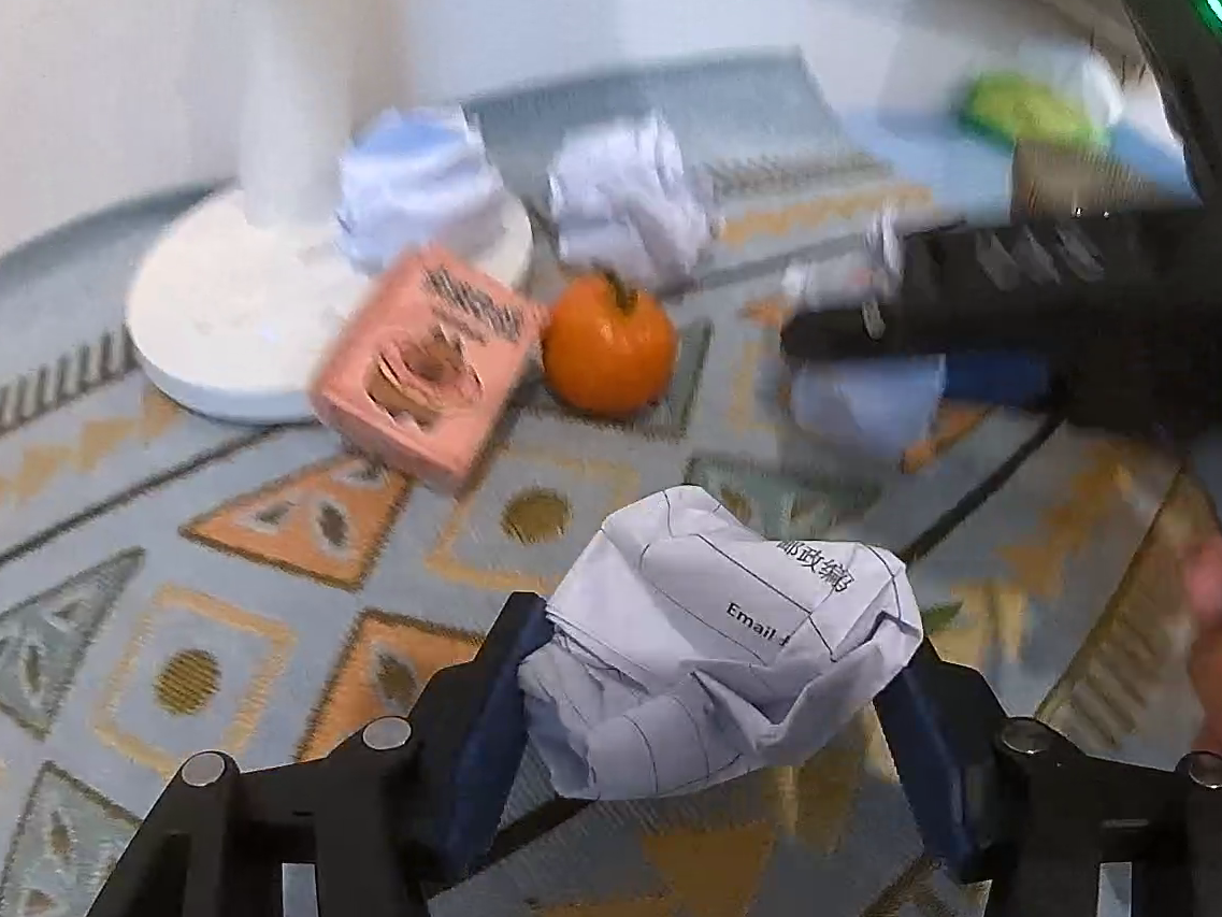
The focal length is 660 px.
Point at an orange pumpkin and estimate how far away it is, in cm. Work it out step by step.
Position in the image: (608, 347)
Edge pixels: (546, 319), (670, 381)
Span in pixels = √((670 − 546)² + (381 − 319)²) = 139 px
Actual span ≈ 3.4 cm
Depth = focal length × actual span / span in pixels = 660 × 3.4 / 139 = 16.1 cm
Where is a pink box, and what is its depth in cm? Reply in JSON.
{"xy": [426, 369], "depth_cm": 13.6}
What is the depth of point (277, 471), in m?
0.14
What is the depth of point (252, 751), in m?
0.09
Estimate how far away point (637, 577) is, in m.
0.10
